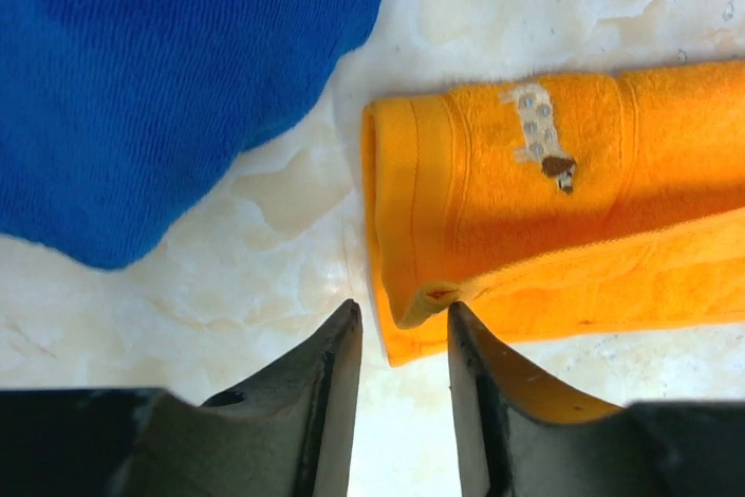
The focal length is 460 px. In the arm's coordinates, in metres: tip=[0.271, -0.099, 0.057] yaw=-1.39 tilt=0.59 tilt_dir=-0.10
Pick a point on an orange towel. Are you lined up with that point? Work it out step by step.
Orange towel: pixel (593, 203)
Where the gripper would land: (388, 276)
Gap right in the image ~ 0.085 m
Gap up in the image ~ 0.026 m
Image right, in the arm's axes = (cos(yaw), sin(yaw)) = (cos(-1.39), sin(-1.39)) = (0.180, -0.984)
Image up, in the arm's axes = (-sin(yaw), cos(yaw)) = (0.984, 0.180)
Move = gap right * image right + gap up * image up = 0.085 * (0.180, -0.984) + 0.026 * (0.984, 0.180) = (0.041, -0.079) m
Target = tip + move = (0.271, -0.099) + (0.041, -0.079) = (0.312, -0.178) m
Distance to move = sqrt(0.041**2 + (-0.079)**2) = 0.089 m
Lined up (within 0.02 m)? 0.089 >= 0.02, so no
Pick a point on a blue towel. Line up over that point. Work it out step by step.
Blue towel: pixel (114, 94)
Where the gripper would land: (388, 276)
Gap right in the image ~ -0.071 m
Gap up in the image ~ 0.067 m
Image right, in the arm's axes = (cos(yaw), sin(yaw)) = (cos(-1.39), sin(-1.39)) = (0.180, -0.984)
Image up, in the arm's axes = (-sin(yaw), cos(yaw)) = (0.984, 0.180)
Move = gap right * image right + gap up * image up = -0.071 * (0.180, -0.984) + 0.067 * (0.984, 0.180) = (0.053, 0.082) m
Target = tip + move = (0.271, -0.099) + (0.053, 0.082) = (0.324, -0.017) m
Distance to move = sqrt(0.053**2 + 0.082**2) = 0.098 m
Lined up already (within 0.02 m)? 0.098 >= 0.02, so no
